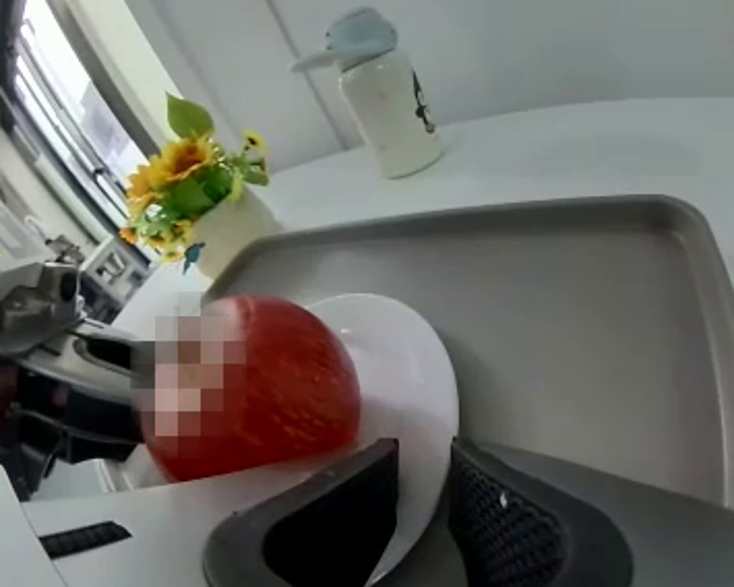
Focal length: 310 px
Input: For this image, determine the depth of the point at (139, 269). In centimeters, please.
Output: 234.3 cm.
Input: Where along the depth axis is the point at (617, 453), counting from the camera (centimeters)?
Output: 8.4 cm.
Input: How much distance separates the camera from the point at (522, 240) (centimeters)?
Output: 17.5 cm.
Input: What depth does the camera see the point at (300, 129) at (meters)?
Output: 0.679 m.
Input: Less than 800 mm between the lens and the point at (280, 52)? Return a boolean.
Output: True
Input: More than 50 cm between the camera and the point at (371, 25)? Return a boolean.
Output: False
